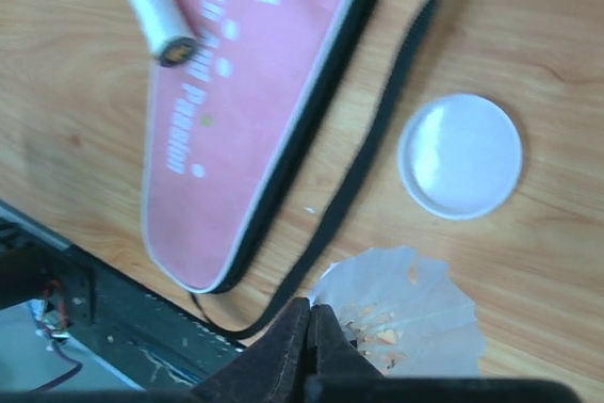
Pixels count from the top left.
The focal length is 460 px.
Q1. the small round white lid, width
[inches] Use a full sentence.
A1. The estimated width of the small round white lid is 2.6 inches.

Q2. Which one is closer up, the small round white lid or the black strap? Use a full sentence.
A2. Looking at the small round white lid and the black strap, what sits nearer the lens is the small round white lid.

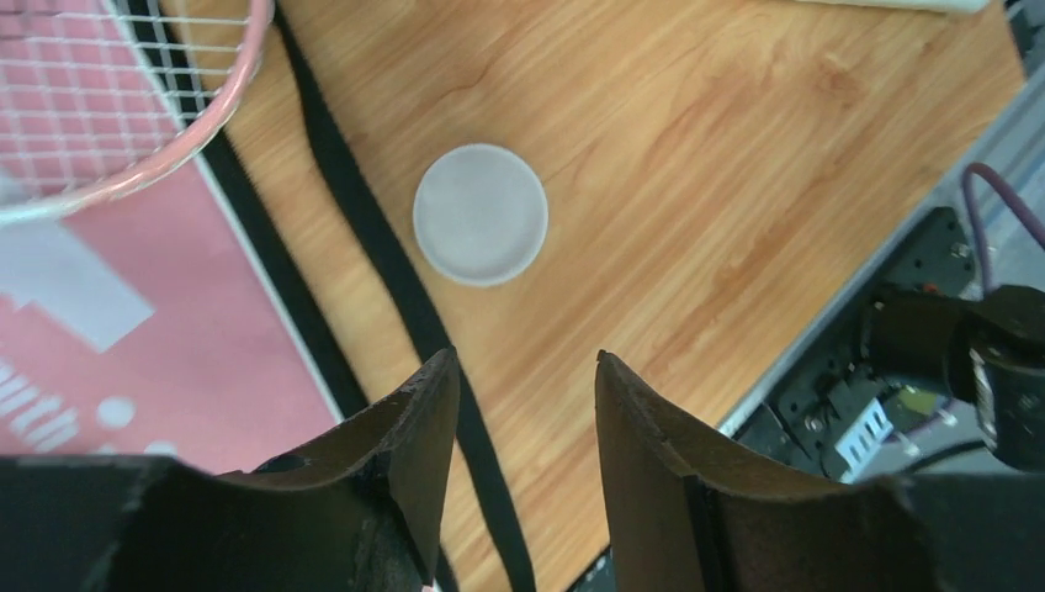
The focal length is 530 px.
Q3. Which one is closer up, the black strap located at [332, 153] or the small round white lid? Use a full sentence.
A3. Looking at the black strap located at [332, 153] and the small round white lid, what sits nearer the lens is the black strap.

